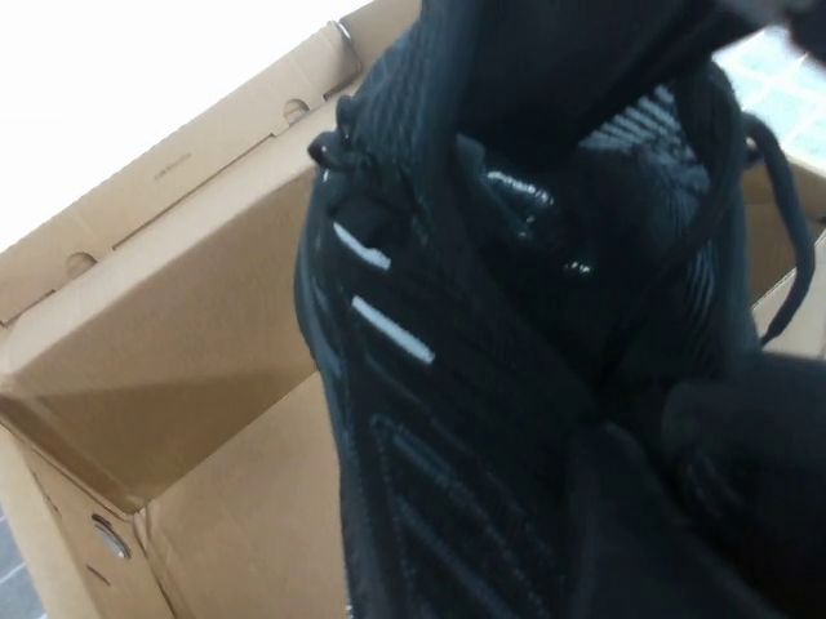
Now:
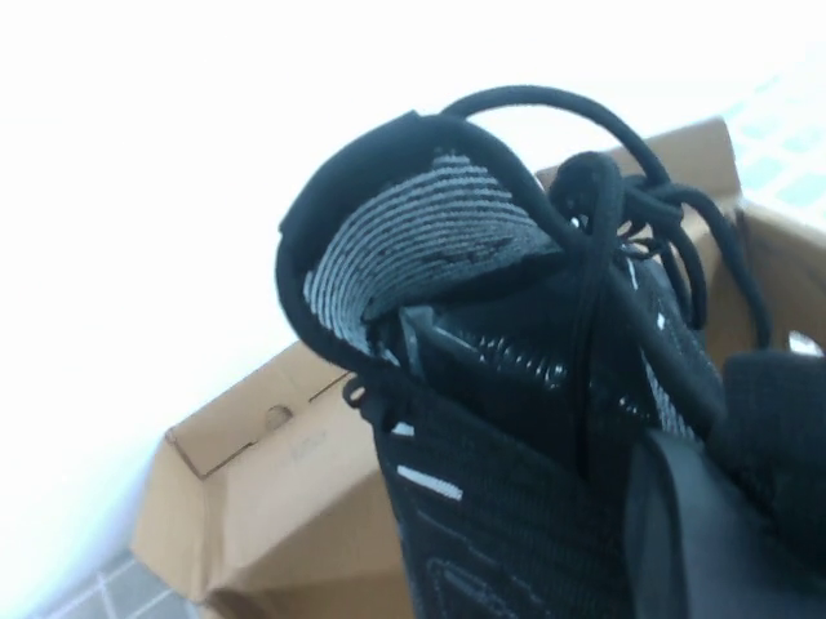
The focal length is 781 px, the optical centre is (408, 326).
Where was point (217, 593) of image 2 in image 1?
out of view
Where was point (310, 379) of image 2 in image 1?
[113, 227]
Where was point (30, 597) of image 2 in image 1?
out of view
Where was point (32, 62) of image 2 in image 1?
out of view
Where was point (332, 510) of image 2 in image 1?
[99, 318]
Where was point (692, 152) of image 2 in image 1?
out of view
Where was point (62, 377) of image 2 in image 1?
out of view
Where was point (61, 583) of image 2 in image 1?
out of view
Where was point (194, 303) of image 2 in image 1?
out of view
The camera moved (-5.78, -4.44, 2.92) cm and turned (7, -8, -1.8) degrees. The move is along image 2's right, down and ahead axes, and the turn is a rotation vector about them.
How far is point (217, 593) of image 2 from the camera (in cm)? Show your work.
In image 1: out of view, so can't triangulate
Depth by eye ≈ 34.0 cm
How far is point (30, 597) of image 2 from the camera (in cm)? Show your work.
In image 1: out of view, so can't triangulate
Depth by eye ≈ 54.3 cm
